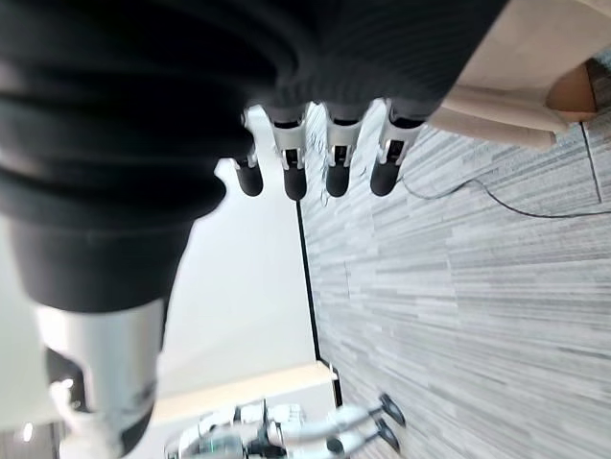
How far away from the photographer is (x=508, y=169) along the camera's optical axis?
0.68 metres

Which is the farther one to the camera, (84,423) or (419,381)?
(419,381)

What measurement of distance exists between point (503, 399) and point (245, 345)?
59.24 inches

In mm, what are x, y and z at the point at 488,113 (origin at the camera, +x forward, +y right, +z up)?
(392, 227, 143)

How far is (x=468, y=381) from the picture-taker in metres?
0.82

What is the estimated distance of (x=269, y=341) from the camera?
196.1 cm

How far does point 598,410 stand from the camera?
53.7cm

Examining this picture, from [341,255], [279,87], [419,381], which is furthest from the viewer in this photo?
[341,255]

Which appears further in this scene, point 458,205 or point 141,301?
point 458,205

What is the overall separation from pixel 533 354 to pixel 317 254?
1288 millimetres

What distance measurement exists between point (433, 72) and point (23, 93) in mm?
74

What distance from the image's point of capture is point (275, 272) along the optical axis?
2033mm

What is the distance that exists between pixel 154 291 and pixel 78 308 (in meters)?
0.01

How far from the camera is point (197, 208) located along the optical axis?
0.200ft

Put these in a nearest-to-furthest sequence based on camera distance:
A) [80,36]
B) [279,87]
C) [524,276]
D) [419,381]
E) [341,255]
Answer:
[80,36] → [279,87] → [524,276] → [419,381] → [341,255]

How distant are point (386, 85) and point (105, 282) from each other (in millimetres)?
74

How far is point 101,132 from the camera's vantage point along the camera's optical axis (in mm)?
47

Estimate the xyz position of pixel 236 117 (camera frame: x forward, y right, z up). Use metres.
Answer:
(0.059, -0.013, 0.022)

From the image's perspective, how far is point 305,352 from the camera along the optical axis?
79.63 inches

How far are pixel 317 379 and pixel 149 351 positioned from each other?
1.87 meters

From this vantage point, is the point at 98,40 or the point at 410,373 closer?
the point at 98,40

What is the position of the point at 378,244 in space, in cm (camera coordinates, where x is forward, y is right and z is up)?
(116.4, 28.1, -5.8)

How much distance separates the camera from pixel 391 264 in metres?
1.10
